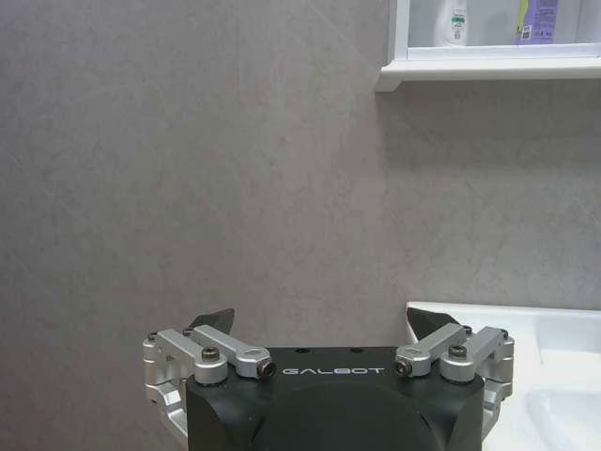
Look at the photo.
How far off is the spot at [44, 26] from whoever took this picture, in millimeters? 639 millimeters, roughly.
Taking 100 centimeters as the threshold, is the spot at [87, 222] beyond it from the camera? Nope.
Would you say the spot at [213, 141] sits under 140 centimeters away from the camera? Yep.
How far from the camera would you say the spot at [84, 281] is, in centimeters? Looks like 73.5 centimeters.
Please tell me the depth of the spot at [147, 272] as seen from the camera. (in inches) Around 28.3 inches.
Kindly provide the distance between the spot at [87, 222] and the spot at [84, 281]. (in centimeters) Best guess: 12.3 centimeters.
